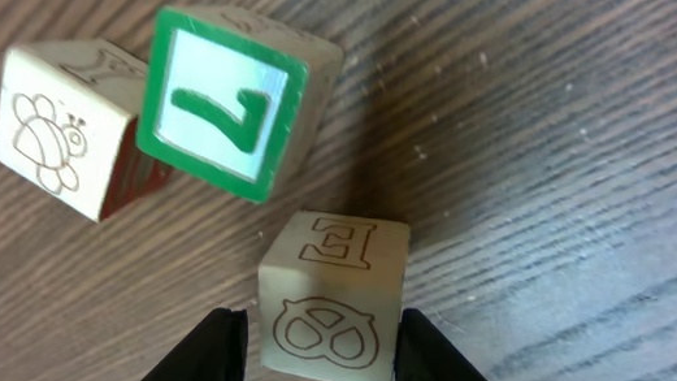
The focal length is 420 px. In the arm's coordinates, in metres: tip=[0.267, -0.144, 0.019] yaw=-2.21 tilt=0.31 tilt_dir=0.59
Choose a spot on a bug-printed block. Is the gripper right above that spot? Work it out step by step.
Bug-printed block: pixel (52, 137)
Where the gripper would land: (301, 332)
Gap right in the image ≈ -0.056 m
Gap up in the image ≈ 0.042 m
Image right, in the arm's axes = (cos(yaw), sin(yaw)) = (cos(-2.21), sin(-2.21)) = (-0.597, -0.803)
Image up, in the arm's axes = (-sin(yaw), cos(yaw)) = (0.803, -0.597)
Move = gap right × image right + gap up × image up = -0.056 × (-0.597, -0.803) + 0.042 × (0.803, -0.597) = (0.067, 0.020) m
Goal = tip + move = (0.267, -0.144) + (0.067, 0.020) = (0.334, -0.124) m
Length of the move = √(0.067² + 0.020²) = 0.070 m
Lined up (within 0.02 m)? 0.070 ≥ 0.02, so no
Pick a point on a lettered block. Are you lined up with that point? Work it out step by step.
Lettered block: pixel (334, 298)
Where the gripper would land: (301, 332)
Gap right in the image ≈ 0.007 m
Gap up in the image ≈ 0.011 m
Image right, in the arm's axes = (cos(yaw), sin(yaw)) = (cos(-2.21), sin(-2.21)) = (-0.597, -0.803)
Image up, in the arm's axes = (-sin(yaw), cos(yaw)) = (0.803, -0.597)
Move = gap right × image right + gap up × image up = 0.007 × (-0.597, -0.803) + 0.011 × (0.803, -0.597) = (0.005, -0.012) m
Goal = tip + move = (0.267, -0.144) + (0.005, -0.012) = (0.272, -0.156) m
Length of the move = √(0.005² + (-0.012)²) = 0.013 m
Lined up (within 0.02 m)? 0.013 < 0.02, so yes
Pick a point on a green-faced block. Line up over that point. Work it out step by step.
Green-faced block: pixel (218, 102)
Where the gripper would land: (301, 332)
Gap right in the image ≈ -0.015 m
Gap up in the image ≈ 0.051 m
Image right, in the arm's axes = (cos(yaw), sin(yaw)) = (cos(-2.21), sin(-2.21)) = (-0.597, -0.803)
Image up, in the arm's axes = (-sin(yaw), cos(yaw)) = (0.803, -0.597)
Move = gap right × image right + gap up × image up = -0.015 × (-0.597, -0.803) + 0.051 × (0.803, -0.597) = (0.050, -0.018) m
Goal = tip + move = (0.267, -0.144) + (0.050, -0.018) = (0.317, -0.162) m
Length of the move = √(0.050² + (-0.018)²) = 0.053 m
Already lined up (within 0.02 m)? 0.053 ≥ 0.02, so no
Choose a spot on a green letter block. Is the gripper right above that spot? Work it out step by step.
Green letter block: pixel (265, 143)
Where the gripper would land: (301, 332)
Gap right in the image ≈ -0.006 m
Gap up in the image ≈ 0.044 m
Image right, in the arm's axes = (cos(yaw), sin(yaw)) = (cos(-2.21), sin(-2.21)) = (-0.597, -0.803)
Image up, in the arm's axes = (-sin(yaw), cos(yaw)) = (0.803, -0.597)
Move = gap right × image right + gap up × image up = -0.006 × (-0.597, -0.803) + 0.044 × (0.803, -0.597) = (0.039, -0.021) m
Goal = tip + move = (0.267, -0.144) + (0.039, -0.021) = (0.306, -0.165) m
Length of the move = √(0.039² + (-0.021)²) = 0.044 m
Lined up (within 0.02 m)? 0.044 ≥ 0.02, so no
